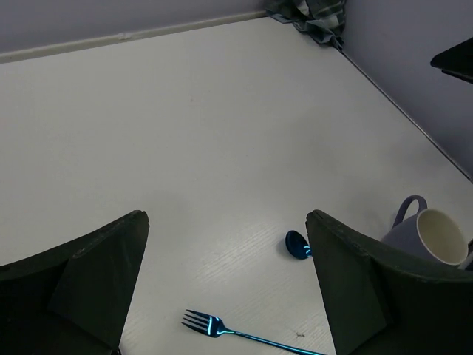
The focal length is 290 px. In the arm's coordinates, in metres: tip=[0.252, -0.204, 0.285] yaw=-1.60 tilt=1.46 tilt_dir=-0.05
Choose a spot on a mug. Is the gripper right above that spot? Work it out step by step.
Mug: at (429, 236)
Where the gripper would land: (188, 305)
Offset right in the picture: about 0.348 m
Offset up in the picture: about 0.096 m
Picture right, in the arm's axes = (cos(yaw), sin(yaw)) = (cos(-1.60), sin(-1.60)) = (-0.029, -1.000)
Picture up, in the arm's axes = (-sin(yaw), cos(yaw)) = (1.000, -0.029)
Move = offset right * picture right + offset up * picture up = 0.348 * (-0.029, -1.000) + 0.096 * (1.000, -0.029) = (0.086, -0.351) m
Target = tip + move = (0.252, -0.204) + (0.086, -0.351) = (0.338, -0.555) m
Length of the move = sqrt(0.086^2 + (-0.351)^2) = 0.361 m
Lined up (within 0.02 m)? 0.361 >= 0.02, so no
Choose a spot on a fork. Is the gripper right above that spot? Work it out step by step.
Fork: at (208, 325)
Where the gripper would land: (188, 305)
Offset right in the picture: about 0.027 m
Offset up in the picture: about -0.023 m
Picture right, in the arm's axes = (cos(yaw), sin(yaw)) = (cos(-1.60), sin(-1.60)) = (-0.029, -1.000)
Picture up, in the arm's axes = (-sin(yaw), cos(yaw)) = (1.000, -0.029)
Move = offset right * picture right + offset up * picture up = 0.027 * (-0.029, -1.000) + (-0.023) * (1.000, -0.029) = (-0.024, -0.026) m
Target = tip + move = (0.252, -0.204) + (-0.024, -0.026) = (0.228, -0.230) m
Length of the move = sqrt((-0.024)^2 + (-0.026)^2) = 0.035 m
Lined up (within 0.02 m)? 0.035 >= 0.02, so no
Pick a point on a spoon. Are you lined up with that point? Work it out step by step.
Spoon: at (298, 247)
Where the gripper would land: (188, 305)
Offset right in the picture: about 0.156 m
Offset up in the picture: about 0.085 m
Picture right, in the arm's axes = (cos(yaw), sin(yaw)) = (cos(-1.60), sin(-1.60)) = (-0.029, -1.000)
Picture up, in the arm's axes = (-sin(yaw), cos(yaw)) = (1.000, -0.029)
Move = offset right * picture right + offset up * picture up = 0.156 * (-0.029, -1.000) + 0.085 * (1.000, -0.029) = (0.080, -0.158) m
Target = tip + move = (0.252, -0.204) + (0.080, -0.158) = (0.332, -0.362) m
Length of the move = sqrt(0.080^2 + (-0.158)^2) = 0.177 m
Lined up (within 0.02 m)? 0.177 >= 0.02, so no
